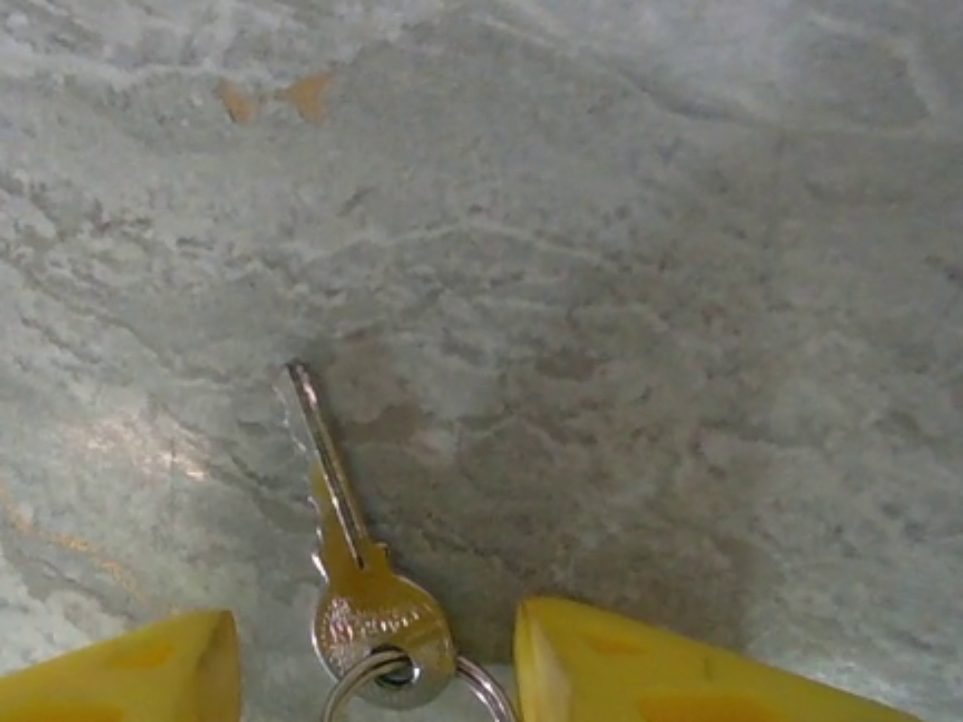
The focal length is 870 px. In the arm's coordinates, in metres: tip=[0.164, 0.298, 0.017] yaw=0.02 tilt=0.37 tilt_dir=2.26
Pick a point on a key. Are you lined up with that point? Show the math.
Key: pixel (339, 531)
Where the gripper would land: (378, 649)
Error right in the picture ≈ -0.004 m
Error up in the picture ≈ 0.012 m
Picture right, in the arm's axes = (cos(yaw), sin(yaw)) = (cos(0.02), sin(0.02)) = (1.000, 0.020)
Picture up, in the arm's axes = (-sin(yaw), cos(yaw)) = (-0.020, 1.000)
Move = error right · picture right + error up · picture up = -0.004 · (1.000, 0.020) + 0.012 · (-0.020, 1.000) = (-0.004, 0.012) m
Target = tip + move = (0.164, 0.298) + (-0.004, 0.012) = (0.160, 0.310) m
Length of the move = √((-0.004)² + 0.012²) = 0.013 m
Lined up (within 0.02 m)? 0.013 < 0.02, so yes
